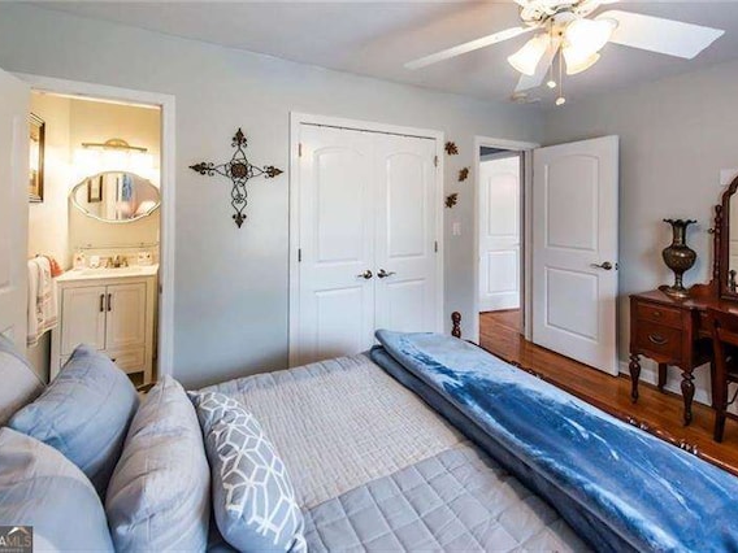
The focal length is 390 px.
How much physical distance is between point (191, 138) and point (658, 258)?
3.48 metres

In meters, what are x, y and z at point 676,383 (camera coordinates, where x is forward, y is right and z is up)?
(2.94, 2.32, -0.81)

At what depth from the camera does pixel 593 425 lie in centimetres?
114

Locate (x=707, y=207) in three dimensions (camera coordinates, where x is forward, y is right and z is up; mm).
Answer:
(2725, 2375, 488)

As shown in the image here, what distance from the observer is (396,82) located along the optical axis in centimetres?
301

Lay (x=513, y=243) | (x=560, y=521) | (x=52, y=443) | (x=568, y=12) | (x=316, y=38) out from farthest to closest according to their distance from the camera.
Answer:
(x=513, y=243)
(x=316, y=38)
(x=568, y=12)
(x=560, y=521)
(x=52, y=443)

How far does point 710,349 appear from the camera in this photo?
2550mm

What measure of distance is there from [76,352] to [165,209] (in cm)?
140

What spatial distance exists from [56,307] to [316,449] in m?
2.58

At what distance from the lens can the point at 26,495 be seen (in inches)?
23.2

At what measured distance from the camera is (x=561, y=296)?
141 inches

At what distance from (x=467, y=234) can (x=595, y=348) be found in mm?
1460

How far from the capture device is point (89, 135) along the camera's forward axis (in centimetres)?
328

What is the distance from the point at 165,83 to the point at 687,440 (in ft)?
12.5

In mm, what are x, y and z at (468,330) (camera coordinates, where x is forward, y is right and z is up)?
(3458, 887, -481)

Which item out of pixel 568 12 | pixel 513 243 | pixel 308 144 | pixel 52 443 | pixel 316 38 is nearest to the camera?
pixel 52 443

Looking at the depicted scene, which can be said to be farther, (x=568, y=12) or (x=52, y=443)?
(x=568, y=12)

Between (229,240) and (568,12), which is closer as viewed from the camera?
(568,12)

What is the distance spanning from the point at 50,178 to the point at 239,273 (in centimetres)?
175

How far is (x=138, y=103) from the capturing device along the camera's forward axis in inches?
89.9

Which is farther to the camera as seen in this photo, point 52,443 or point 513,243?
point 513,243

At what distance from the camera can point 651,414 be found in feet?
8.63

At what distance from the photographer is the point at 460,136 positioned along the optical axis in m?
3.33
